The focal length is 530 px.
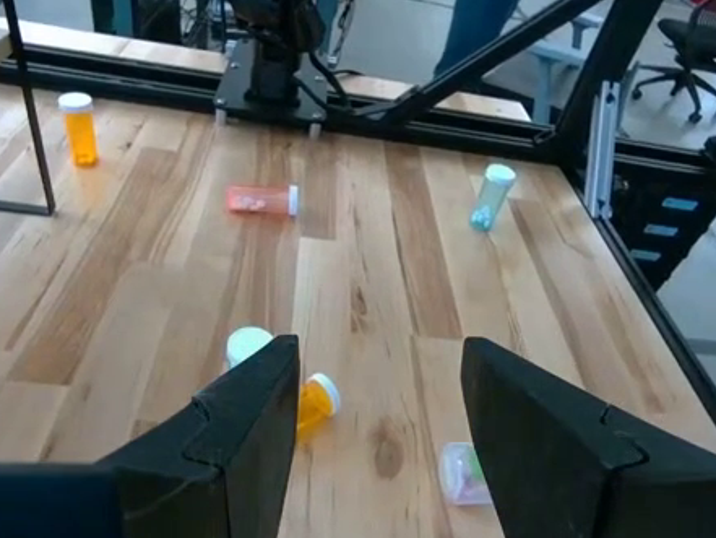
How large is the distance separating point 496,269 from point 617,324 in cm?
11.3

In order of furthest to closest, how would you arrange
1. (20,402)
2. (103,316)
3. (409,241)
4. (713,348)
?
1. (713,348)
2. (409,241)
3. (103,316)
4. (20,402)

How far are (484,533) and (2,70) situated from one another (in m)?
0.65

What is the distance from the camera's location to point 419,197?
21.79 inches

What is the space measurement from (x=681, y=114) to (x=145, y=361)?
3.91 metres

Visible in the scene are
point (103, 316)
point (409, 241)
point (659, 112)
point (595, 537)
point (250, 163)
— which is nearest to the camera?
point (595, 537)

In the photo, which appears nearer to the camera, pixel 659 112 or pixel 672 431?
pixel 672 431

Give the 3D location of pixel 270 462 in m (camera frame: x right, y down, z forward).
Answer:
(-0.013, 0.028, 0.076)

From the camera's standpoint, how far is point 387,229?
500mm

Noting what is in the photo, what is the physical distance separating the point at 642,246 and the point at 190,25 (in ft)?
7.87

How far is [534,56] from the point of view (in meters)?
1.74

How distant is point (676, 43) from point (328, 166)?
3.81 m

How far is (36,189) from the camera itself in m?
0.45

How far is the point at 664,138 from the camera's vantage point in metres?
3.05

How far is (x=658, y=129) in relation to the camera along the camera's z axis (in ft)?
10.28

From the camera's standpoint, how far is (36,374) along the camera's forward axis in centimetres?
31.9

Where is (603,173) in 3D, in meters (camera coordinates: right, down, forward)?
(0.277, -0.109, 0.602)

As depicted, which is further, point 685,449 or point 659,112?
point 659,112

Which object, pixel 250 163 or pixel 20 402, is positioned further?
pixel 250 163

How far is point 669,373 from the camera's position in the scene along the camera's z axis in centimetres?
42.8

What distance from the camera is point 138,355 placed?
1.130 feet

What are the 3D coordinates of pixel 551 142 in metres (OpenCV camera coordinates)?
(0.236, -0.155, 0.650)

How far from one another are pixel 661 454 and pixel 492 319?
15.03 inches
